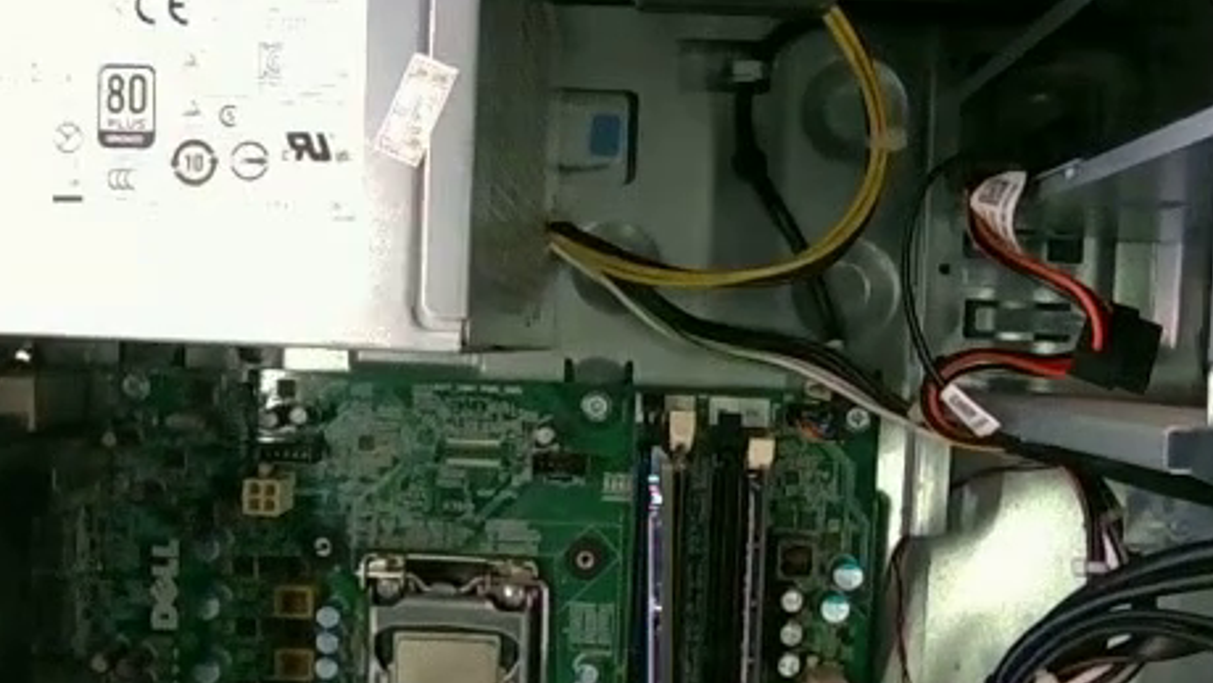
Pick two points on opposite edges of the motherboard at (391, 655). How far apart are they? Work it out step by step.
Actual size ~ 22.8 cm
Edge pixels: (77, 655), (871, 655)
Size in pixels = 871 - 77 = 794 px
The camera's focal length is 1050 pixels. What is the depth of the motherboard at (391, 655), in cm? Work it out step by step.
Depth = focal length * actual size / size in pixels = 1050 * 22.8 / 794 = 30.2 cm
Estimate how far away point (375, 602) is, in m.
0.29
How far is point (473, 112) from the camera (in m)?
0.15
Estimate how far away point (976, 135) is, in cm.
27.3
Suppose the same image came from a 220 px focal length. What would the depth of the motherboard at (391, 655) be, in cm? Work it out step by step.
Depth = focal length * actual size / size in pixels = 220 * 22.8 / 794 = 6.3 cm
